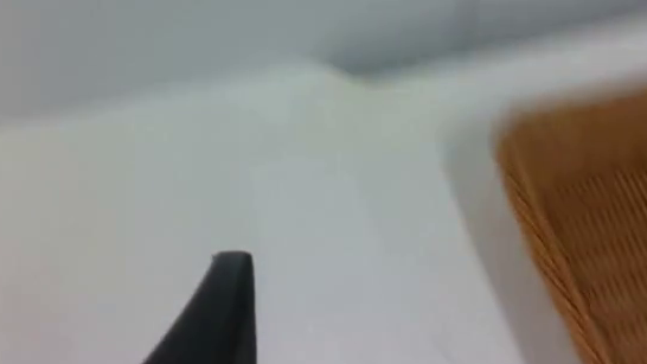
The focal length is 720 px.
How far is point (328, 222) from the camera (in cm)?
52.8
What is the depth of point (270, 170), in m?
0.553
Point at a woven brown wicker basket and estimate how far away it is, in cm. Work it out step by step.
Location: (571, 159)
Opposite edges: (572, 104), (572, 334)
Size in pixels = 334 - 104 = 230 px
Real size ≈ 15.2 cm
Distance = focal length × real size / size in pixels = 720 × 15.2 / 230 = 47.6 cm
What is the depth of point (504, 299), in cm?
49.2
